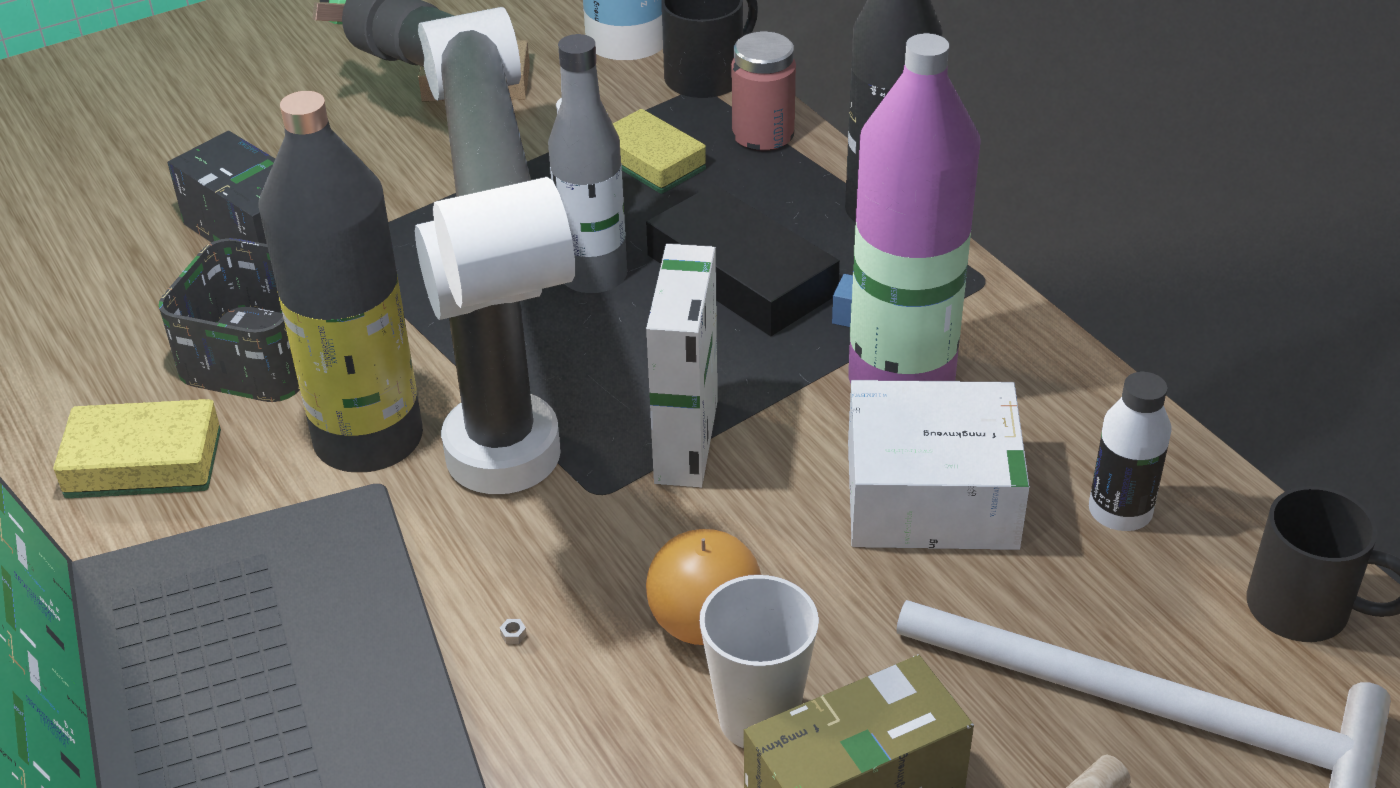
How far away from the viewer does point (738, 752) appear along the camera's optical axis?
3.835ft

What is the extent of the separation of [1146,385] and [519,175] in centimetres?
46.6

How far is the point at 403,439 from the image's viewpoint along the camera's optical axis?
1374mm

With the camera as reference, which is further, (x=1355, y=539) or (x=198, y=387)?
(x=198, y=387)

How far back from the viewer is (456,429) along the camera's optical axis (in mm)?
1357

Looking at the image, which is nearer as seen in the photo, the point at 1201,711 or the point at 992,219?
the point at 1201,711

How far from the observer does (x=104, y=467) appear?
133.8 cm

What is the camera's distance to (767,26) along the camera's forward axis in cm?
320.1

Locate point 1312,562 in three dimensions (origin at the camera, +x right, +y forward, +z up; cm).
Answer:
(41.2, 118.0, -11.3)

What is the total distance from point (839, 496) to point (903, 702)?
0.884 ft

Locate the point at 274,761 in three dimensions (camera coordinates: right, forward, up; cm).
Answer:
(-28.0, 115.6, -24.2)

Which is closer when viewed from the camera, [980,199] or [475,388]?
[475,388]

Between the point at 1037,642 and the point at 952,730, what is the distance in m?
0.144

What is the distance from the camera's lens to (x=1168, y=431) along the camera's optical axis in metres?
1.262

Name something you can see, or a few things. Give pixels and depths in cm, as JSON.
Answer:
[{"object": "nut", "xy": [513, 626], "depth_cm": 124.9}]

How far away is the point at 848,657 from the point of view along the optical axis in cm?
122.8

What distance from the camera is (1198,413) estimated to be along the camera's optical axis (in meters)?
2.408

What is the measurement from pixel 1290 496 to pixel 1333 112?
75.97 inches
